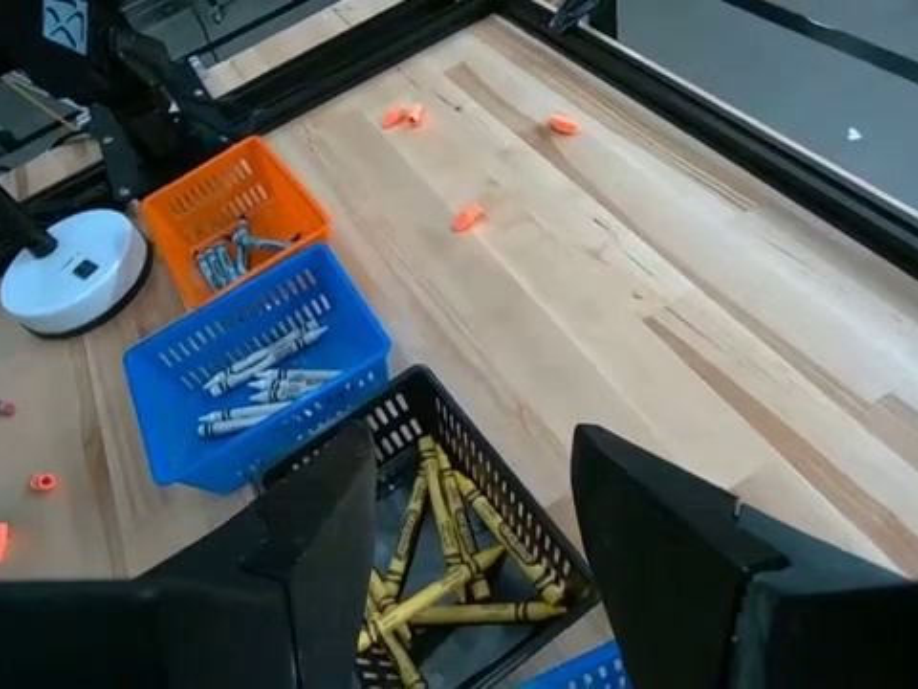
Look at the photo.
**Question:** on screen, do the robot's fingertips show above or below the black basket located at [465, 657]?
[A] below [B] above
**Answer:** B

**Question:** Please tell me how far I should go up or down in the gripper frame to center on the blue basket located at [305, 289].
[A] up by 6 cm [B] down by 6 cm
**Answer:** B

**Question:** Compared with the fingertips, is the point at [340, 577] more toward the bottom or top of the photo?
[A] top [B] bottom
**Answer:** B

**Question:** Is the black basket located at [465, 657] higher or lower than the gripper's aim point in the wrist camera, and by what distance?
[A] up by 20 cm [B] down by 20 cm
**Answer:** B

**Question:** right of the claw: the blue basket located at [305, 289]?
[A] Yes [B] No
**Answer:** B

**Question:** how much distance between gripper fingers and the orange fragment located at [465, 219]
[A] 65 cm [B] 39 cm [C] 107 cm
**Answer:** B

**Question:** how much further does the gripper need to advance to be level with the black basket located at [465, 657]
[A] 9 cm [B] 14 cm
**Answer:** B

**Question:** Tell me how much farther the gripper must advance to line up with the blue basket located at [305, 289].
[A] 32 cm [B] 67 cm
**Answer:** A

